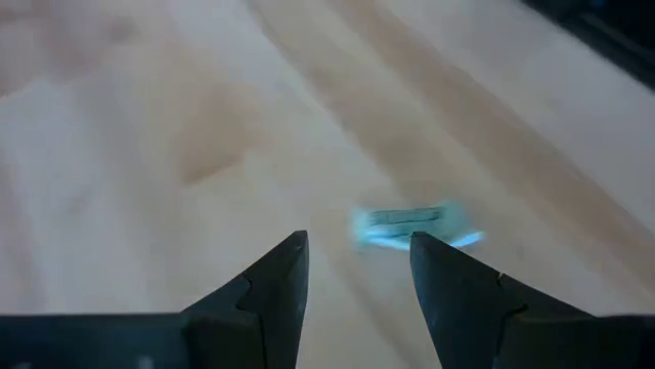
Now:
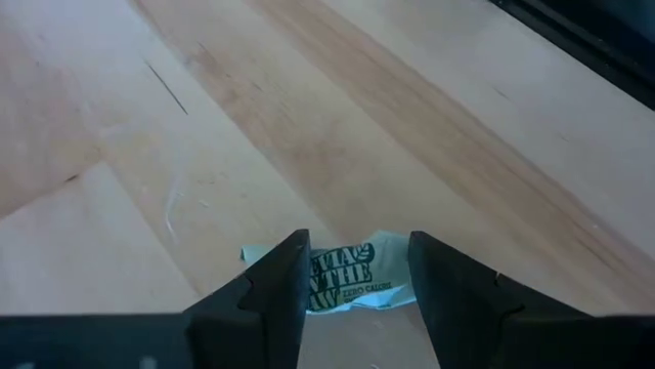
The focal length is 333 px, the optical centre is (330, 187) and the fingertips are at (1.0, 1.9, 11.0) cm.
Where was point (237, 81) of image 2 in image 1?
[340, 92]
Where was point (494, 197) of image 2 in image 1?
[533, 186]
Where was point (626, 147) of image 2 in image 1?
out of view
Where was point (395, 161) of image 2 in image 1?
[454, 155]
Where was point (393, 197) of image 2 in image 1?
[451, 180]
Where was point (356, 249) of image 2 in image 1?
[425, 210]
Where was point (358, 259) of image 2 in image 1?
[424, 219]
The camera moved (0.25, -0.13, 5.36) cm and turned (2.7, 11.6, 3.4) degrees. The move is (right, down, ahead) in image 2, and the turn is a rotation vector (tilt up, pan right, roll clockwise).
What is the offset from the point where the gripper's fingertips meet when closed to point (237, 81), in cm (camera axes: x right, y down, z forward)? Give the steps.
In image 1: (340, 92)
Lens distortion: small
With the camera's turn undone = (340, 92) rotated by (-2.7, -11.6, -3.4) degrees = (267, 109)
Parallax in x = 267 - 237 = 30 px
Pixels from centre = 267 - 330 = -63 px
Depth = (focal length · move right - pixels from centre · move ahead) / parallax = (333 · 0.25 - (-63) · 5.36) / 30 = (83.25 - (-337.68)) / 30 = 420.93 / 30 = 14.0 cm
Right of the camera = (x - centre x) · depth / focal length = (237 - 330) · 14.0 / 333 = -3.9 cm
Down from the camera = (y - centre y) · depth / focal length = (81 - 187) · 14.0 / 333 = -4.5 cm
From the fingertips = (right, down, depth) - fingertips = (-3.9, -4.5, 14.0) - (1.0, 1.9, 11.0) = (-4.9, -6.4, 3.0) cm
Is that point where the fingertips would close? no
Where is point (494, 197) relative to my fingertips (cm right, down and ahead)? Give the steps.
In image 1: (533, 186)
Lens distortion: small
With the camera's turn undone = (533, 186) rotated by (-2.7, -11.6, -3.4) degrees = (450, 192)
Parallax in x = 450 - 494 = -44 px
Pixels from centre = 450 - 330 = 120 px
Depth = (focal length · move right - pixels from centre · move ahead) / parallax = (333 · 0.25 - 120 · 5.36) / (-44) = (83.25 - 643.2) / (-44) = -559.95 / (-44) = 12.7 cm
Right of the camera = (x - centre x) · depth / focal length = (494 - 330) · 12.7 / 333 = 6.3 cm
Down from the camera = (y - centre y) · depth / focal length = (197 - 187) · 12.7 / 333 = 0.4 cm
From the fingertips = (right, down, depth) - fingertips = (6.3, 0.4, 12.7) - (1.0, 1.9, 11.0) = (5.3, -1.5, 1.7) cm
Is that point where the fingertips would close? no
